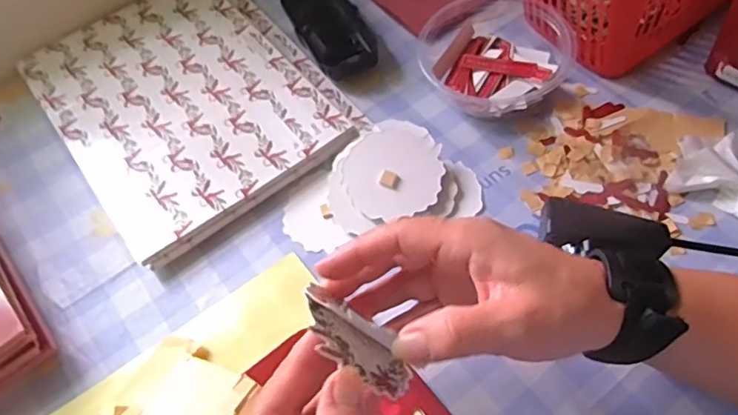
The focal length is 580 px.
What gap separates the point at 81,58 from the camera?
0.541 m

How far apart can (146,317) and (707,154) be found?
0.393 meters

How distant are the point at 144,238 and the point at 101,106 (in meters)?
0.141

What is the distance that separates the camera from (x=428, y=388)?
0.341 m

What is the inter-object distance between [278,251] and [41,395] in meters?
0.166

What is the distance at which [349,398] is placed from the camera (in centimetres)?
24.3

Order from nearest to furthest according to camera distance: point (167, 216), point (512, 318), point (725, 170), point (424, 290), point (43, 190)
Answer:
point (512, 318) < point (424, 290) < point (725, 170) < point (167, 216) < point (43, 190)

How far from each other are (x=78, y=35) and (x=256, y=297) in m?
0.317

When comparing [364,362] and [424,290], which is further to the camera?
[424,290]

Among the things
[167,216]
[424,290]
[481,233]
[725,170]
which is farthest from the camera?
[167,216]

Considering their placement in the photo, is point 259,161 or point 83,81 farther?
point 83,81

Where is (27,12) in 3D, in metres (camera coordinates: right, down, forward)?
(-0.289, -0.167, 0.559)

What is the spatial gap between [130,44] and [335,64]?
0.191 meters

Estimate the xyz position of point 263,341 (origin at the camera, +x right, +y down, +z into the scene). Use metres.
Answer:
(-0.063, 0.085, 0.374)

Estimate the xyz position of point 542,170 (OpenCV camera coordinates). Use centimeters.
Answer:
(12.9, -2.6, 41.1)

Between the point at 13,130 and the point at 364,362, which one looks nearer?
the point at 364,362

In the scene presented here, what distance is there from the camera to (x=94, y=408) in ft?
1.206

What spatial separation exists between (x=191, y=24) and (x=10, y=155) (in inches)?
7.08

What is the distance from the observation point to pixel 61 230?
46.3 cm

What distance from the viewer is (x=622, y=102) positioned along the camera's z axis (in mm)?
434

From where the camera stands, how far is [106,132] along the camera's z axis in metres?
0.487

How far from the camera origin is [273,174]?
1.430 feet

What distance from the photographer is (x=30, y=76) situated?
0.539 m
